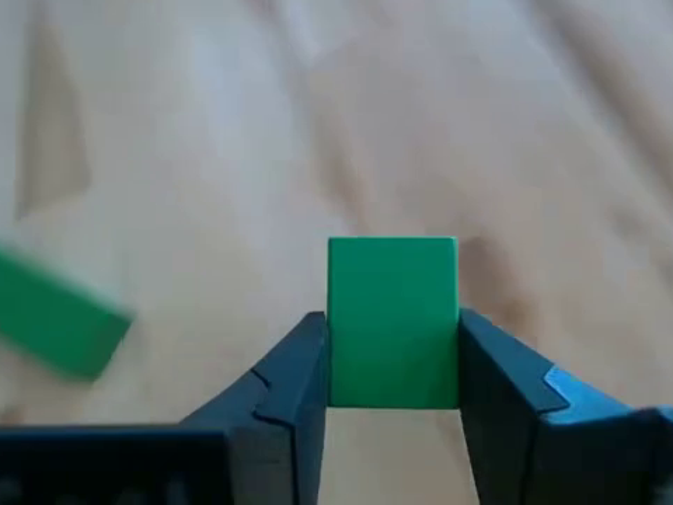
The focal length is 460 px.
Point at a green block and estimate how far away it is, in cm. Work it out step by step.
Location: (393, 314)
Edge pixels: (392, 237), (392, 407)
Apparent size = 407 − 237 = 170 px
True size ≈ 3.6 cm
Depth = focal length × true size ÷ apparent size = 460 × 3.6 ÷ 170 = 9.7 cm
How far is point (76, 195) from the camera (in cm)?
17.4
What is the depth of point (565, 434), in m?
0.057
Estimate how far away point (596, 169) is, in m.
0.155
